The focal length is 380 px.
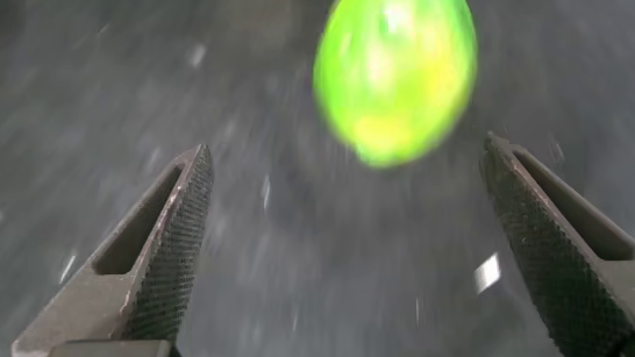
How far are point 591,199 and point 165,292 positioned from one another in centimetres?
27.0

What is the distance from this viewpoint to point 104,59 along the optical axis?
0.165 meters

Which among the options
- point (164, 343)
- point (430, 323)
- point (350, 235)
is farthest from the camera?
point (430, 323)

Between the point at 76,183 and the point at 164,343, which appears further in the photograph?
the point at 76,183

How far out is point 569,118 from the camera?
230 millimetres

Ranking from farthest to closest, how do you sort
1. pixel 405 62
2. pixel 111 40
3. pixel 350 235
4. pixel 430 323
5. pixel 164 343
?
1. pixel 430 323
2. pixel 350 235
3. pixel 111 40
4. pixel 405 62
5. pixel 164 343

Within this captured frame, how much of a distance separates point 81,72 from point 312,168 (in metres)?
0.116

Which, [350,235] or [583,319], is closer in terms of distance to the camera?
[583,319]

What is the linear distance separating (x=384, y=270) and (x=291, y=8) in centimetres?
15.2

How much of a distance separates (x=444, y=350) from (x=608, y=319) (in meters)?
0.198

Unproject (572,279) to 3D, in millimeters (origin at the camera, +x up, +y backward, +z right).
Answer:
(-21, -79, 53)

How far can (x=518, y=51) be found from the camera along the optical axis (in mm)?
212

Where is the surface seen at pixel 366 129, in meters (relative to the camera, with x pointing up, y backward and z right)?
(0.020, -0.152, 0.020)

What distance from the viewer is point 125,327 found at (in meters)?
0.067

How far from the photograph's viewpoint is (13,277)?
177 mm

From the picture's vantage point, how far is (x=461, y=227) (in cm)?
22.9

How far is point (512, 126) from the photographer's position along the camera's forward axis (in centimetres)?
22.2

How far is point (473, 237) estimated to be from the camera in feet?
0.765

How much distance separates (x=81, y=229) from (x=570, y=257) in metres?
0.194

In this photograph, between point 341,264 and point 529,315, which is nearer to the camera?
point 341,264

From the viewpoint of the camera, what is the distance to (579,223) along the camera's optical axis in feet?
0.272

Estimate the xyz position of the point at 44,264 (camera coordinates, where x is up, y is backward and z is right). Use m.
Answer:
(-0.041, -0.179, -0.130)

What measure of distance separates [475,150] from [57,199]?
22.0cm
